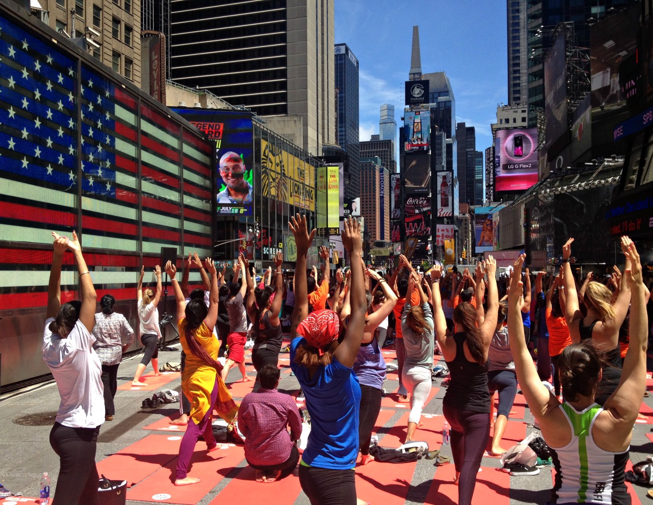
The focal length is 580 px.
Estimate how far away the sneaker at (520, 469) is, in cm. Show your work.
Opposite edges: (502, 469), (539, 469)
True size across the view: about 41.0 cm
Size in pixels = 539 - 502 = 37 px
Distance = focal length * true size / size in pixels = 580 * 41.0 / 37 = 642.7 cm
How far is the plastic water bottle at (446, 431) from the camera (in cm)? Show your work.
Opposite edges: (446, 421), (445, 445)
True size across the view: about 29.4 cm
Size in pixels = sqrt((446 - 445)^2 + (445 - 421)^2) = 24 px
Distance = focal length * true size / size in pixels = 580 * 29.4 / 24 = 710.5 cm
